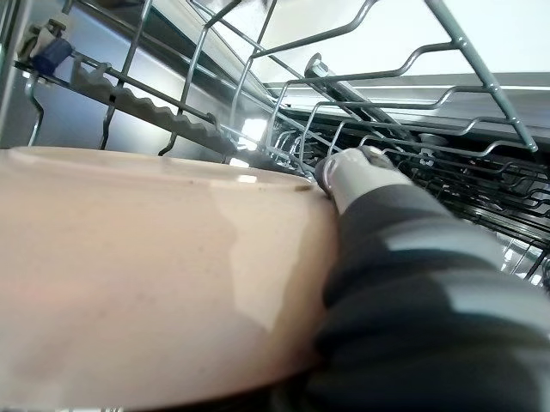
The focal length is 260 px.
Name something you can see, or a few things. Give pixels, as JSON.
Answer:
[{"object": "plate", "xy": [147, 267]}]

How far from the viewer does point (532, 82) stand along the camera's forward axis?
7.71 inches
